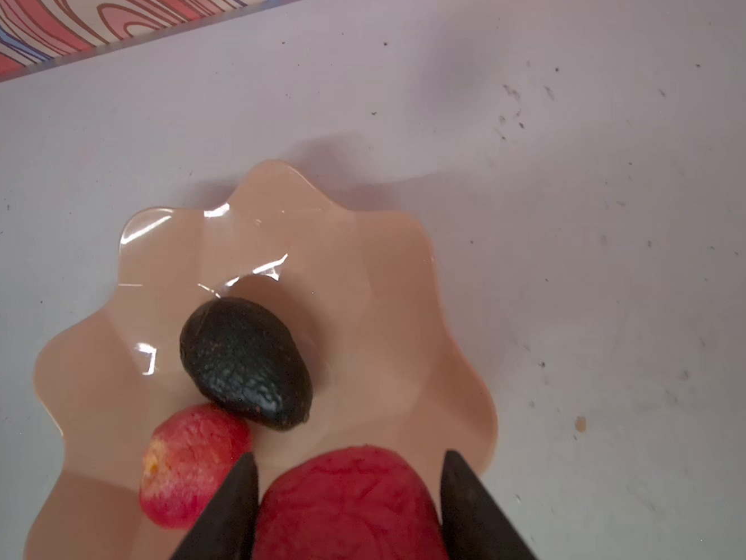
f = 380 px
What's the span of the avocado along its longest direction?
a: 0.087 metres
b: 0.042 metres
a

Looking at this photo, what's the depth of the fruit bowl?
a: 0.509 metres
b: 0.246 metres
b

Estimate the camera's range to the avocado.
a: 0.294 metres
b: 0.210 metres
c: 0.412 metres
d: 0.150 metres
b

